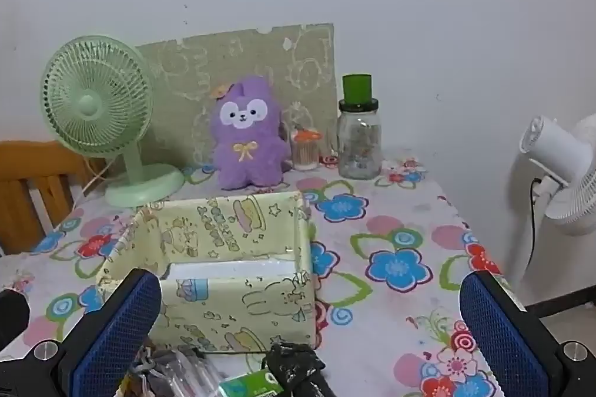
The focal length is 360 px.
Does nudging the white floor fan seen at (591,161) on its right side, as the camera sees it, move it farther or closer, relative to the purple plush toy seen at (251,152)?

closer

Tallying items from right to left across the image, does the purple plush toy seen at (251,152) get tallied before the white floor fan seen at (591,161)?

no

